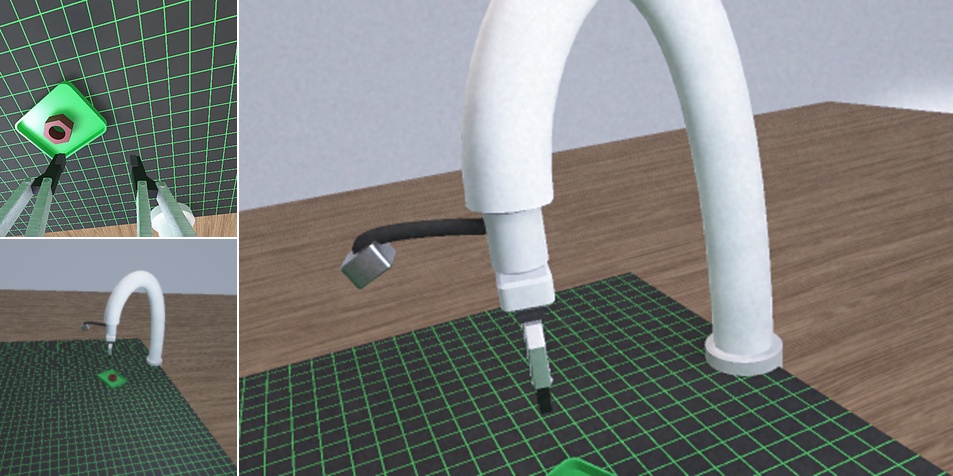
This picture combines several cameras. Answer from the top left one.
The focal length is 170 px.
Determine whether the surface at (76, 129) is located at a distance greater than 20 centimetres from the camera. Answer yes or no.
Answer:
Yes
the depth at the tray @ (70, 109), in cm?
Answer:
Roughly 24 centimetres
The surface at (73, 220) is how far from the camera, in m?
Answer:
Roughly 0.38 metres
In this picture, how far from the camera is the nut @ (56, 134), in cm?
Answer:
Roughly 25 centimetres
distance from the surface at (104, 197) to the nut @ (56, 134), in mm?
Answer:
Roughly 182 millimetres
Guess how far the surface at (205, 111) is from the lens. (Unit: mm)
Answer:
Roughly 256 millimetres
